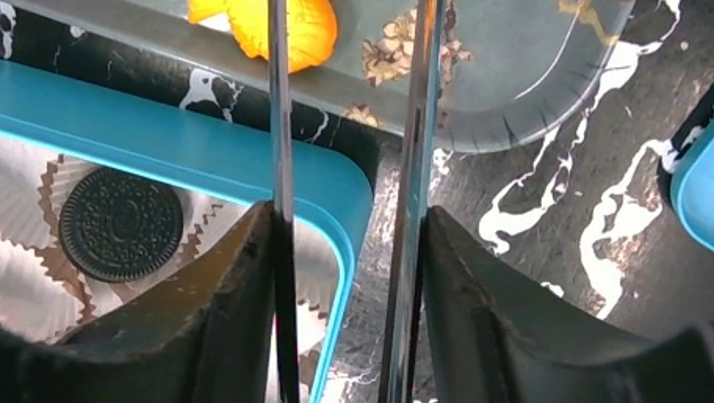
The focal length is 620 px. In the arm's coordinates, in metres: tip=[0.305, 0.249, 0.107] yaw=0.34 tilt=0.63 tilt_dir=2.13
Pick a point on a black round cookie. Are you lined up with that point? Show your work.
Black round cookie: pixel (121, 220)
Where the gripper would land, going straight down: (386, 137)
Gap right in the image ≈ -0.103 m
Gap up in the image ≈ -0.034 m
Image right, in the arm's axes = (cos(yaw), sin(yaw)) = (cos(0.34), sin(0.34)) = (0.943, 0.333)
Image up, in the arm's axes = (-sin(yaw), cos(yaw)) = (-0.333, 0.943)
Move = gap right × image right + gap up × image up = -0.103 × (0.943, 0.333) + (-0.034) × (-0.333, 0.943) = (-0.086, -0.066) m
Target = tip + move = (0.305, 0.249) + (-0.086, -0.066) = (0.219, 0.183) m
Length of the move = √((-0.086)² + (-0.066)²) = 0.108 m
Lined up (within 0.02 m)? 0.108 ≥ 0.02, so no
